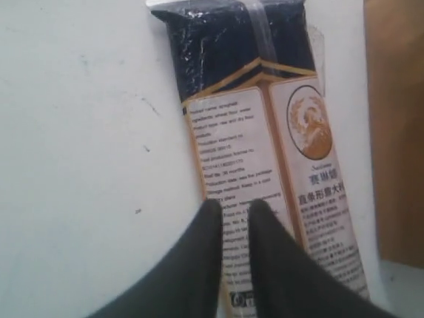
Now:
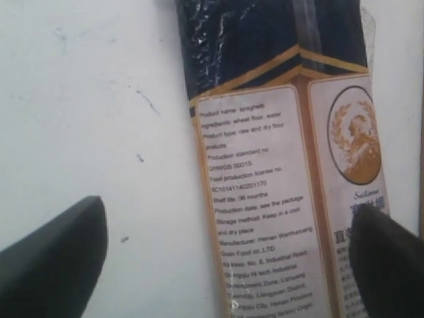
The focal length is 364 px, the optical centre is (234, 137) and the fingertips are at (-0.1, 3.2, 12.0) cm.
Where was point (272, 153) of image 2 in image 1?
[246, 138]
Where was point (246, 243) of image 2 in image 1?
[230, 207]
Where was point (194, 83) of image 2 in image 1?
[184, 90]
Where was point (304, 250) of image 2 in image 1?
[275, 210]
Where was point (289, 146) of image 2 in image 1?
[258, 132]
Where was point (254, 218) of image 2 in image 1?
[235, 187]
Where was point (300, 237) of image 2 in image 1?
[271, 201]
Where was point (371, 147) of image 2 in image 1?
[322, 131]
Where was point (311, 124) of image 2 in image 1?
[274, 115]
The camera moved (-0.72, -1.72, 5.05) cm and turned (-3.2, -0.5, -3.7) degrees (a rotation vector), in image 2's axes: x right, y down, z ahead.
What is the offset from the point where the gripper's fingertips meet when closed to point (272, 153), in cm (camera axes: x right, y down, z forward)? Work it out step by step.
In image 1: (246, 138)
Lens distortion: small
Without the rotation = (246, 138) rotated by (3.2, 0.5, 3.7) degrees = (250, 119)
Shift in y = 119 - 153 = -34 px
Pixels from centre = 119 - 137 = -18 px
Depth = (focal length * move down - pixels from centre * move ahead) / shift = (364 * (-1.72) - (-18) * 5.05) / (-34) = (-626.08 - (-90.9)) / (-34) = -535.18 / (-34) = 15.7 cm
Right of the camera = (x - centre x) * depth / focal length = (272 - 234) * 15.7 / 364 = 1.6 cm
Down from the camera = (y - centre y) * depth / focal length = (153 - 137) * 15.7 / 364 = 0.7 cm
From the fingertips = (right, down, depth) - fingertips = (1.6, 0.7, 15.7) - (-0.1, 3.2, 12.0) = (1.7, -2.5, 3.7) cm
Between the fingers? no
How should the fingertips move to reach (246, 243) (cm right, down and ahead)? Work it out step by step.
In image 1: (230, 207)
Lens distortion: small
Without the rotation = (230, 207) rotated by (3.2, 0.5, 3.7) degrees = (229, 186)
Shift in y = 186 - 243 = -57 px
Pixels from centre = 186 - 137 = 49 px
Depth = (focal length * move down - pixels from centre * move ahead) / shift = (364 * (-1.72) - 49 * 5.05) / (-57) = (-626.08 - 247.45) / (-57) = -873.53 / (-57) = 15.3 cm
Right of the camera = (x - centre x) * depth / focal length = (246 - 234) * 15.3 / 364 = 0.5 cm
Down from the camera = (y - centre y) * depth / focal length = (243 - 137) * 15.3 / 364 = 4.5 cm
From the fingertips = (right, down, depth) - fingertips = (0.5, 4.5, 15.3) - (-0.1, 3.2, 12.0) = (0.6, 1.3, 3.3) cm
Between the fingers? no
